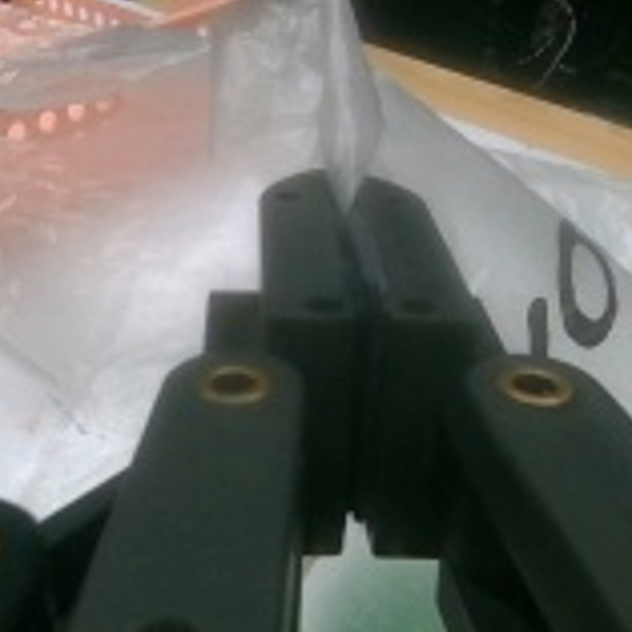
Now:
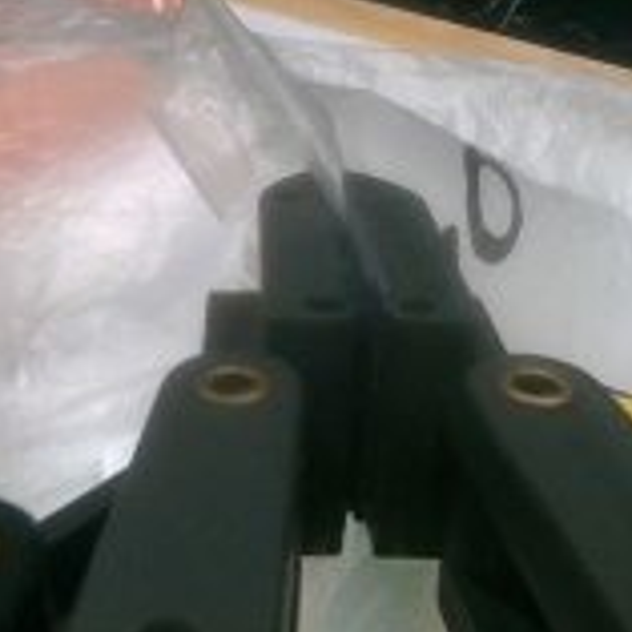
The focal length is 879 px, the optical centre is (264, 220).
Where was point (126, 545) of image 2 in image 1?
on the gripper
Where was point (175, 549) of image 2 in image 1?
on the gripper
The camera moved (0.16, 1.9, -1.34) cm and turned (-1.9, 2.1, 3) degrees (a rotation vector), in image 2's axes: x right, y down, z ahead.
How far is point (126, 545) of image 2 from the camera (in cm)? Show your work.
In image 1: it moves with the camera, so can't triangulate
Depth by eye ≈ 5.4 cm
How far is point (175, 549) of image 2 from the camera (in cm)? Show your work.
In image 1: it moves with the camera, so can't triangulate
Depth by eye ≈ 5.4 cm
